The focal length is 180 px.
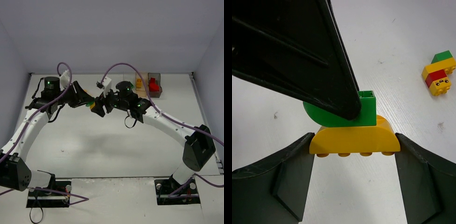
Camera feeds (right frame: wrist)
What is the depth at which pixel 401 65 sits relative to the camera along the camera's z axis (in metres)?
0.415

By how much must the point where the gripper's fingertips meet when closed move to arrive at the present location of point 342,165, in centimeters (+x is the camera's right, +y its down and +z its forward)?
(-1.0, 8.5, 21.3)

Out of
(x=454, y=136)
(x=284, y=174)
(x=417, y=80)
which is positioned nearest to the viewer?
(x=284, y=174)

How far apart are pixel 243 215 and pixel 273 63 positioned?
69 mm

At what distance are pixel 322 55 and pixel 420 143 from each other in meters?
0.314

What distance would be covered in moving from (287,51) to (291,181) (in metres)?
0.066

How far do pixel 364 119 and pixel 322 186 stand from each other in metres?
0.278

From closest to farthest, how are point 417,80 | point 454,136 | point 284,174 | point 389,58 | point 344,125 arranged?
1. point 284,174
2. point 344,125
3. point 454,136
4. point 417,80
5. point 389,58

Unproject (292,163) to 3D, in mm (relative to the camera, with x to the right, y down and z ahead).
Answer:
(-27, 27, 98)

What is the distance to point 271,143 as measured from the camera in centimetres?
40.3

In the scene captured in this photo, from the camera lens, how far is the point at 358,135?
0.402ft

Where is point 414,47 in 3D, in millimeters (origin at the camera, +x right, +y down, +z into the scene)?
(168, -154, 426)

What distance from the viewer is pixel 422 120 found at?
1.198ft

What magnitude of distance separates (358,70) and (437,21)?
0.236 m

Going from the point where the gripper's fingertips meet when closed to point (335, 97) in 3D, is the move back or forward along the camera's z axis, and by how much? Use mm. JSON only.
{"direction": "back", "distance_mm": 42}

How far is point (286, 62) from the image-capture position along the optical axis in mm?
97

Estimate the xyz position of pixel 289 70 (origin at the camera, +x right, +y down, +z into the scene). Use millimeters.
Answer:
(-29, -22, 99)

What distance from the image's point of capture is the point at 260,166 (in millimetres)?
84

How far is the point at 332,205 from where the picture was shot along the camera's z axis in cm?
34.0

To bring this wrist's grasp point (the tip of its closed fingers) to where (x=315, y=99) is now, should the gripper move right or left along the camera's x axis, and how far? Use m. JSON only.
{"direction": "left", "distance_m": 0.024}

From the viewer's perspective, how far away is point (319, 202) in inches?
13.62

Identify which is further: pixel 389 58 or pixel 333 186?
pixel 389 58

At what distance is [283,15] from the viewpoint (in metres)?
0.088

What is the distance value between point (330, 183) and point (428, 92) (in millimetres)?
274

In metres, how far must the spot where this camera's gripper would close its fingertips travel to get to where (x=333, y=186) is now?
0.238

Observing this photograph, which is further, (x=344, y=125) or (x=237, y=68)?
(x=344, y=125)

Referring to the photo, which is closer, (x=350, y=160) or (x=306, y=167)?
(x=306, y=167)
